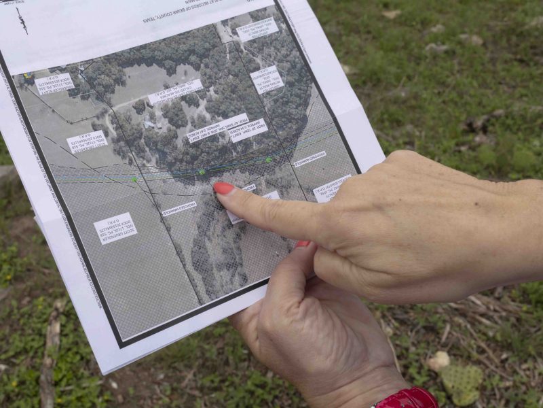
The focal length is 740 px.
> What's the distance from my viewpoint to pixel (5, 18) (cm)?
46.3 centimetres
> Estimate the distance between the camera and the aerial photograph on paper near (176, 156). In cm, please.
48.3 centimetres
> Could you tell me how far apart pixel (539, 230) and the aerial photograph on paper near (176, 156) really are (cm)?
22.8 centimetres
> closest to cam between pixel (138, 262) and pixel (539, 230)?
pixel (539, 230)
> Depth to pixel (487, 214), please. In cm, please.
40.8 centimetres
